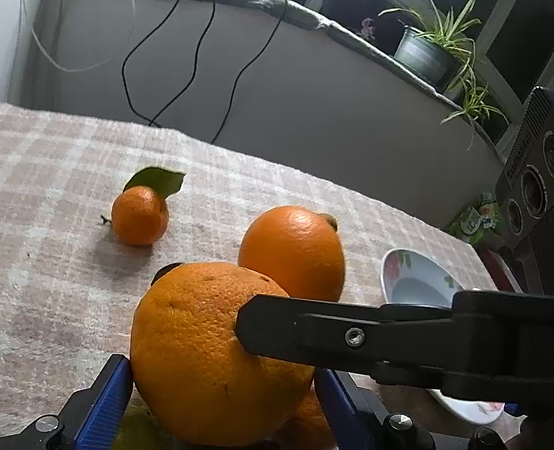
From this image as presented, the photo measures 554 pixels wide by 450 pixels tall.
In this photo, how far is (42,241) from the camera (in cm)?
15.6

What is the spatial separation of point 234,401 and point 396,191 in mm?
830

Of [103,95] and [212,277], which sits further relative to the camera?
[103,95]

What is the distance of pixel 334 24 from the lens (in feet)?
1.706

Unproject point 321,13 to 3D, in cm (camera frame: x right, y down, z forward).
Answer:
(22.0, -88.6, 114.2)

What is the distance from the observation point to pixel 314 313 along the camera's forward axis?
8.5cm

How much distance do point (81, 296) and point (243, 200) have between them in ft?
0.543

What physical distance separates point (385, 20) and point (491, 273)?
104.7 centimetres

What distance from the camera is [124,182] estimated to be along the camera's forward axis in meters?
0.229

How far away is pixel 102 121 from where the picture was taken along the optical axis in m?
0.278

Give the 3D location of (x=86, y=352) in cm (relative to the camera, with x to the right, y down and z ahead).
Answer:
(-8.9, 5.9, 12.5)

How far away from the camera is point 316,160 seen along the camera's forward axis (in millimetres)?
715

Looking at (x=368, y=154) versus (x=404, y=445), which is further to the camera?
(x=368, y=154)

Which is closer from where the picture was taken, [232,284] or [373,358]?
[373,358]

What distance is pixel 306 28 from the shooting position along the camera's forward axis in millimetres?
509

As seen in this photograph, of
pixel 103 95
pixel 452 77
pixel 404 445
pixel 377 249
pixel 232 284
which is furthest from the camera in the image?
pixel 452 77

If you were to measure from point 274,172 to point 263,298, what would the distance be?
0.269 metres

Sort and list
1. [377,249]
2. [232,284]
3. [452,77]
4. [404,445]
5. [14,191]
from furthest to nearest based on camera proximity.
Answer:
[452,77] → [377,249] → [14,191] → [232,284] → [404,445]

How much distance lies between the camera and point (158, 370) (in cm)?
9.2

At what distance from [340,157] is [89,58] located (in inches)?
21.69

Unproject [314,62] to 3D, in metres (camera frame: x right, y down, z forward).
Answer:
(0.081, -0.310, 0.560)

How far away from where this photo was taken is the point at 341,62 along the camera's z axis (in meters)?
0.570

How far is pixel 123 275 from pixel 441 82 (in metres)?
0.815
